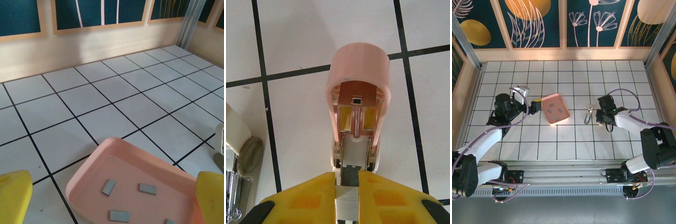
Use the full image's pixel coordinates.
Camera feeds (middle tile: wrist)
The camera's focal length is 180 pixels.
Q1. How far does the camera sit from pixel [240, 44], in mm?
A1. 137

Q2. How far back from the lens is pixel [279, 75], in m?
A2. 0.133

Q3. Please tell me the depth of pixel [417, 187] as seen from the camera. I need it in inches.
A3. 4.7

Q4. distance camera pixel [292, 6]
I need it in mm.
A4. 133

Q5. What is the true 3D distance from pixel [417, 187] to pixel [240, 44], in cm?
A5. 16.0

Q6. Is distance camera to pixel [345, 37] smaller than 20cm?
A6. yes

